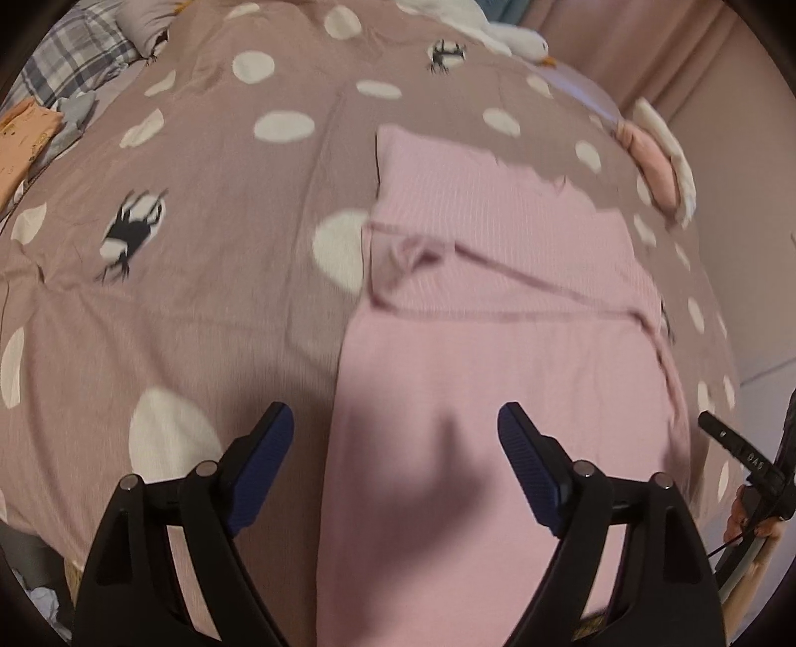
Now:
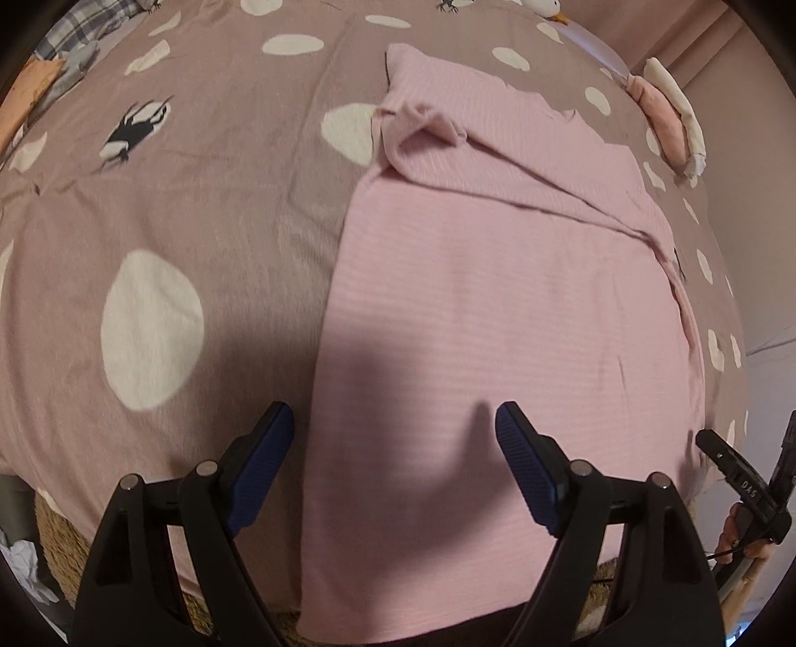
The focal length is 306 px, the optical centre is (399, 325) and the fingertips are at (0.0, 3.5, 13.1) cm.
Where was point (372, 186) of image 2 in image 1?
[363, 322]
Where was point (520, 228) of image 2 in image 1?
[503, 343]
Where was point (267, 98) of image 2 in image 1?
[258, 203]
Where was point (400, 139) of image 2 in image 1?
[387, 280]
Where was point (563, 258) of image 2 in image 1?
[544, 365]
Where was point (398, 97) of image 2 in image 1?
[387, 209]
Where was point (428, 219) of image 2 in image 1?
[415, 353]
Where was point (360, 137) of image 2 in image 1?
[350, 256]
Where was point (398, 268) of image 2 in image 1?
[388, 407]
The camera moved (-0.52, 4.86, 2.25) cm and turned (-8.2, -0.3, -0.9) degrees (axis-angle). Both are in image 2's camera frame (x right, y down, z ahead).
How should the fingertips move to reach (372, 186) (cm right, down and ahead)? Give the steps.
Same point in image 1: (363, 322)
Lens distortion: too large to triangulate
Depth by eye ~ 15.8 cm
Right of the camera ~ -1.5 cm
Down from the camera ~ -7.7 cm
Offset = (right, down, depth) - fingertips = (-1.5, -7.7, 15.8) - (0.0, 3.5, 13.1) = (-1.5, -11.2, 2.7) cm
Between the fingers? no
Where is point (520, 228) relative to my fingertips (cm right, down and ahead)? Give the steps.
Same point in image 1: (503, 343)
Lens distortion: too large to triangulate
Depth by eye ~ 18.2 cm
Right of the camera ~ 7.9 cm
Down from the camera ~ -6.4 cm
Offset = (right, down, depth) - fingertips = (7.9, -6.4, 18.2) - (0.0, 3.5, 13.1) = (7.9, -9.9, 5.1) cm
Between the fingers? no
